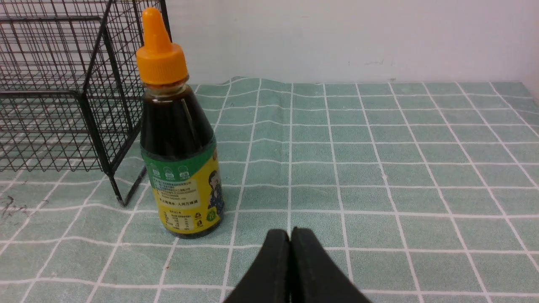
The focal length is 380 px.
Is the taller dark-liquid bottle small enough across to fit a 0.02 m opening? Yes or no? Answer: no
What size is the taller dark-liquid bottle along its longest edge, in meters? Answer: Best guess, 0.168 m.
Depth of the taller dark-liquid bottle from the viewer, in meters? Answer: I'd say 0.268 m.
